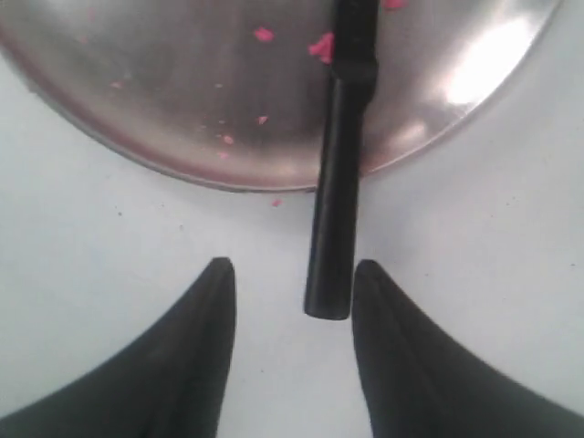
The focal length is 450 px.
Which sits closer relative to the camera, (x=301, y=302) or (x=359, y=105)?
(x=359, y=105)

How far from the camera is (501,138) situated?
0.22 meters

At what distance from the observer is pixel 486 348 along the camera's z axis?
0.26m

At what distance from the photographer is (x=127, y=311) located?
0.787 feet

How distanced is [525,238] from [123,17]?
0.736 feet

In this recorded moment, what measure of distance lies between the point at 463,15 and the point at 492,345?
0.18 metres

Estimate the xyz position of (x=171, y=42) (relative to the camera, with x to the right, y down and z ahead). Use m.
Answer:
(-0.052, -0.068, 0.198)

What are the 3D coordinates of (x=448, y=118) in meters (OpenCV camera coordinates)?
(0.073, -0.037, 0.209)

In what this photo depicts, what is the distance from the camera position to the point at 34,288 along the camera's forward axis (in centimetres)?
23.4

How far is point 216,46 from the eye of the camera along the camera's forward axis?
0.20 metres

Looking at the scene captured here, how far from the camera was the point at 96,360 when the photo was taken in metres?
0.25

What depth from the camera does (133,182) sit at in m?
0.22

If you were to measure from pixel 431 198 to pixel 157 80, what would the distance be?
144mm

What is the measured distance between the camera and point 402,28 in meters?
0.20

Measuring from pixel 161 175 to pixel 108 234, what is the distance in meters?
0.04

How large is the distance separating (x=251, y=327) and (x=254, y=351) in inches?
0.59

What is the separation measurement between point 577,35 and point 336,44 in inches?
4.48

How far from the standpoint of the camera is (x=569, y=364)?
10.46 inches

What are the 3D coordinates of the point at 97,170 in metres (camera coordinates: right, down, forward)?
(-0.093, -0.013, 0.217)

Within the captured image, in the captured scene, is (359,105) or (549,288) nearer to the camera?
(359,105)
